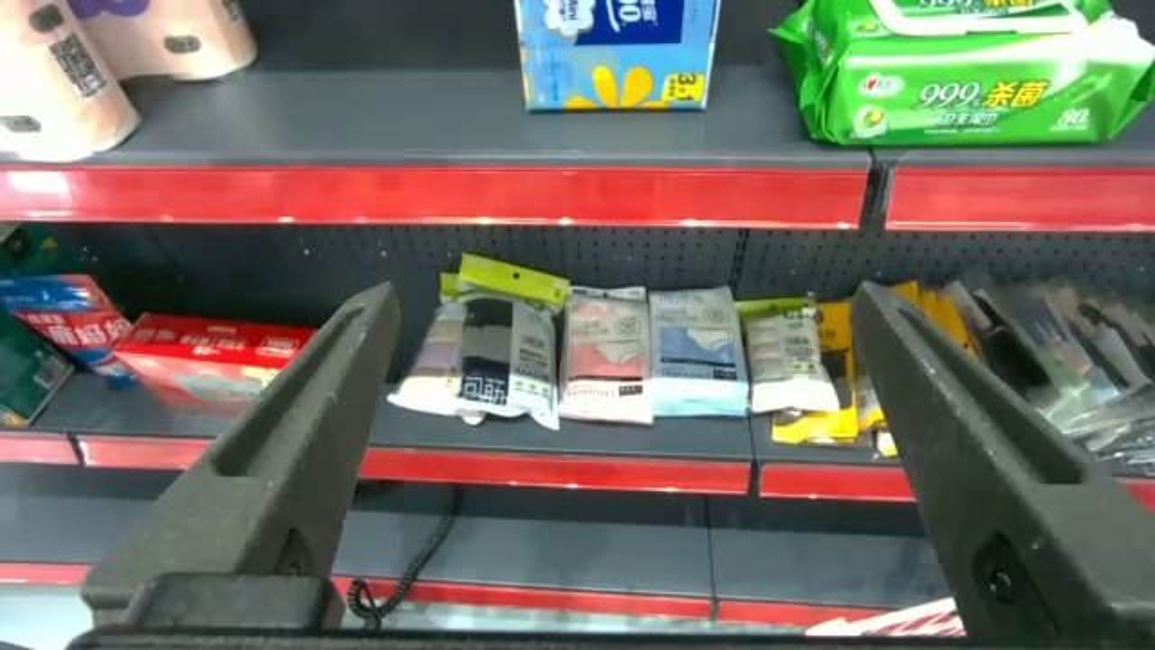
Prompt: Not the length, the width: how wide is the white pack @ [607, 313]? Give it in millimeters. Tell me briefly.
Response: Around 111 mm across.

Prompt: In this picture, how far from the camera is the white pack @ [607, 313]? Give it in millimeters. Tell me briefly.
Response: Around 824 mm.

